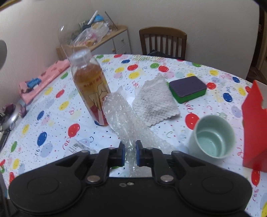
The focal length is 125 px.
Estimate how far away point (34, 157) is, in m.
0.274
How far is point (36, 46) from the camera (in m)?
0.579
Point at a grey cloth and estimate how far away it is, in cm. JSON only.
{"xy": [155, 101], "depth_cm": 29.7}
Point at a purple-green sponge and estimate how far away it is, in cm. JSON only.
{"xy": [186, 88], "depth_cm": 32.0}
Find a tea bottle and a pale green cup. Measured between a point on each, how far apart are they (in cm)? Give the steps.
Tea bottle: at (90, 88), depth ≈ 23.0 cm
Pale green cup: at (212, 135), depth ≈ 22.2 cm
Gap across the image ≈ 27.0 cm
Depth gap = 23.0 − 22.2 = 0.8 cm
Total distance = √(gap across the image² + depth gap²) = √(27.0² + 0.8²) = 27.0 cm
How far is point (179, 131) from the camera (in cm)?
27.1
